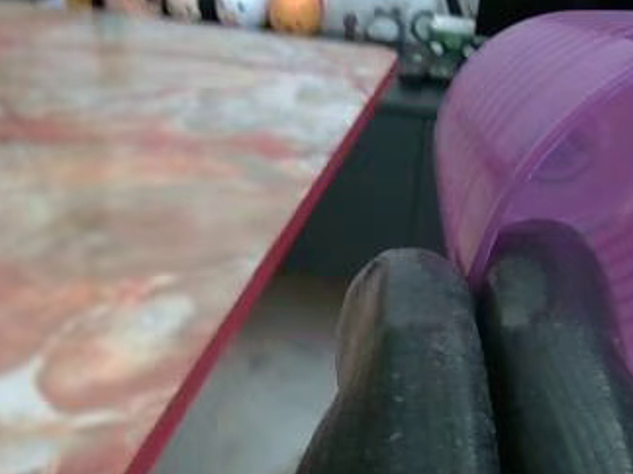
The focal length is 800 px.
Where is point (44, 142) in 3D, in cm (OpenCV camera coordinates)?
(-20.2, -7.2, 61.6)

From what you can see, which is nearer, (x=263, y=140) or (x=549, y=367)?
(x=549, y=367)

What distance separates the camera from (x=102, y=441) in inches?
12.98

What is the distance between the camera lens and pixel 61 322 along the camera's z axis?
0.405 meters

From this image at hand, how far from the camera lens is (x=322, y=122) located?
0.692 meters

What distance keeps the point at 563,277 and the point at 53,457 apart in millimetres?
282

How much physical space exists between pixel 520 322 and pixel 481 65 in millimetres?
99

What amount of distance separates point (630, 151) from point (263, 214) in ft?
1.192

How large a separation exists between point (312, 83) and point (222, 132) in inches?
6.85

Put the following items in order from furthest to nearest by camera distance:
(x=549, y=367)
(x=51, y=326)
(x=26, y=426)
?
(x=51, y=326) → (x=26, y=426) → (x=549, y=367)

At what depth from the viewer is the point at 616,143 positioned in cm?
17.7

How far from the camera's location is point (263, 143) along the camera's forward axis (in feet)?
2.102

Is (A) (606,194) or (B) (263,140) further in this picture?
(B) (263,140)

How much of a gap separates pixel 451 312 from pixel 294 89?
71.3 cm

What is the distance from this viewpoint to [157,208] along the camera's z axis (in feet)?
1.723

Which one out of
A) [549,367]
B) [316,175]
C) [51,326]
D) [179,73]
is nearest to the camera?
[549,367]

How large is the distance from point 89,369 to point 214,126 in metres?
0.332

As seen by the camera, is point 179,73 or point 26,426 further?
point 179,73

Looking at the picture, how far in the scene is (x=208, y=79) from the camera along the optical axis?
78.5cm

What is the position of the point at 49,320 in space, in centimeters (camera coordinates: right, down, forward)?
(-13.1, 4.1, 40.7)

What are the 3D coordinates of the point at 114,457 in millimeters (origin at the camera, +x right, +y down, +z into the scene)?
(-79, 87, 322)

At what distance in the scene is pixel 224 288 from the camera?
1.439ft

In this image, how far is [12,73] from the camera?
0.764 m
